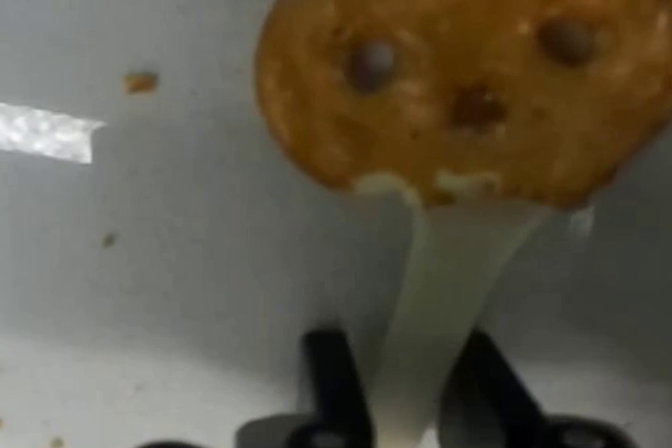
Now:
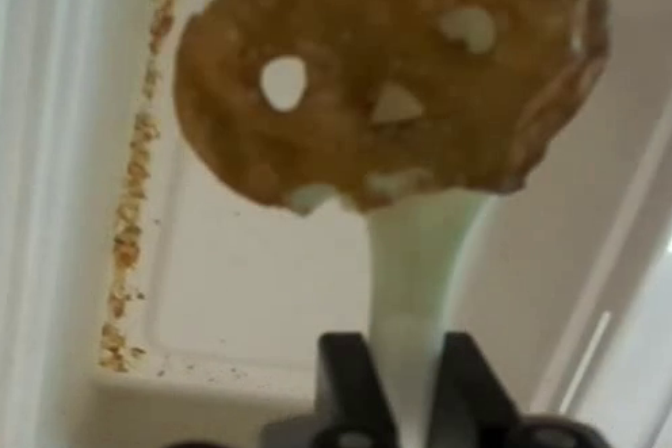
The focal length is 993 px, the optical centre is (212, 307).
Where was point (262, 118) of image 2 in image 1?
moved
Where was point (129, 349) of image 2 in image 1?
out of view
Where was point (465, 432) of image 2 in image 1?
on the gripper
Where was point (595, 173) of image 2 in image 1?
out of view
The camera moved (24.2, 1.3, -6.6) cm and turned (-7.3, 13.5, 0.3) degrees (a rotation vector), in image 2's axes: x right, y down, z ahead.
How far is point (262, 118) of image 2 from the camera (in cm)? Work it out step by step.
In image 1: it moved, so can't triangulate
Depth by eye ≈ 14.2 cm
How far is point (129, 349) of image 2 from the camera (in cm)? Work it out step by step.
In image 1: out of view, so can't triangulate
Depth by eye ≈ 31.3 cm
